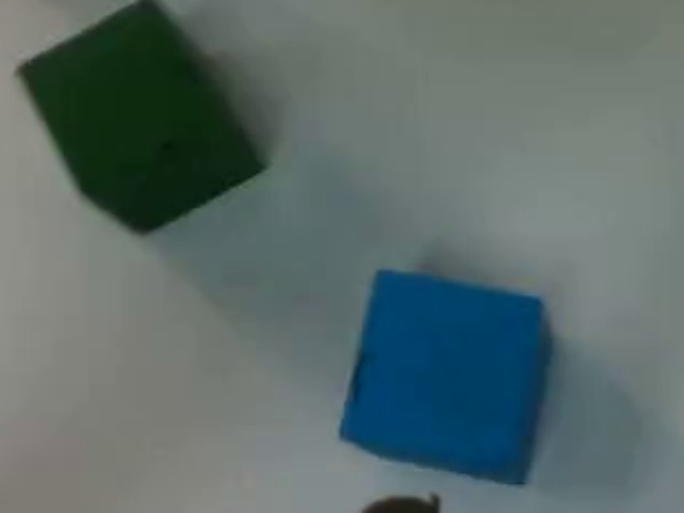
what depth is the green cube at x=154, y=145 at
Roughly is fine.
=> About 39 cm.
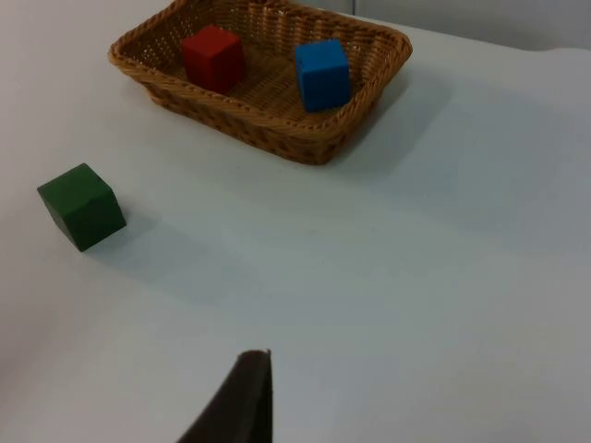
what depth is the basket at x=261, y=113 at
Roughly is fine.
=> About 53 cm.
